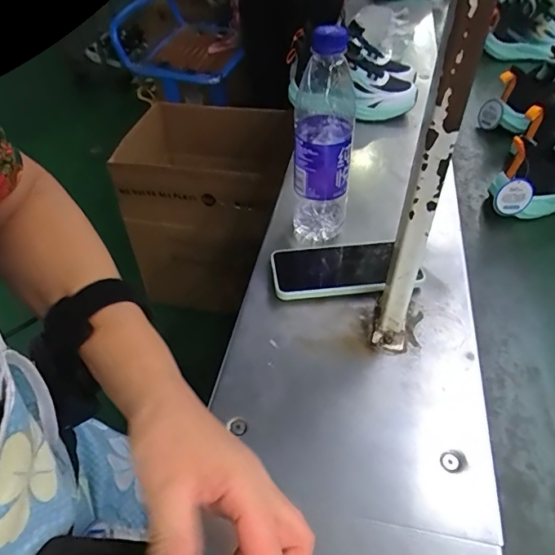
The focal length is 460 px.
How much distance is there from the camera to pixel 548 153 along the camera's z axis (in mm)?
597

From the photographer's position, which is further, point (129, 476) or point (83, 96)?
point (83, 96)

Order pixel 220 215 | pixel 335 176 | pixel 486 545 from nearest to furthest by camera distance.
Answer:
1. pixel 486 545
2. pixel 335 176
3. pixel 220 215

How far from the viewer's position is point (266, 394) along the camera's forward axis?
0.412 metres

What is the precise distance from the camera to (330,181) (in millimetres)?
494

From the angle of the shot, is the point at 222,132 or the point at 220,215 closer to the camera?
the point at 220,215

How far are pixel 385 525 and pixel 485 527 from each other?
0.071 meters

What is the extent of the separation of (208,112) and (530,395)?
1.088 meters

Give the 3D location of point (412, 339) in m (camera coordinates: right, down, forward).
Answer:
(0.132, 0.060, 0.447)

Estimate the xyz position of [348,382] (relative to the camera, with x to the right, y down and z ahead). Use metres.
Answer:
(0.065, 0.096, 0.416)

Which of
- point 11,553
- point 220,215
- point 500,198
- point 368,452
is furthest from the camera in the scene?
point 220,215

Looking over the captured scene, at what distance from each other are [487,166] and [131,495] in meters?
0.647

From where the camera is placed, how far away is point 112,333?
0.932 ft

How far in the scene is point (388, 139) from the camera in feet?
2.374

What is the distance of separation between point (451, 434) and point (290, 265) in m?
0.297

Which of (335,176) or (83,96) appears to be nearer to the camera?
(335,176)

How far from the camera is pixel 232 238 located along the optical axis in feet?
3.682

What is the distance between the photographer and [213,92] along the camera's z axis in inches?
63.58

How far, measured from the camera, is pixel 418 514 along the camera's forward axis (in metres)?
0.342

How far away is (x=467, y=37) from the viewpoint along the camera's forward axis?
256 millimetres

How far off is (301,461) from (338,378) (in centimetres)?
8.3

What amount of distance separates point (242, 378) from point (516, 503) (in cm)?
24.4

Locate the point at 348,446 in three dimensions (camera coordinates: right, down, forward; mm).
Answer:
(60, 142, 381)
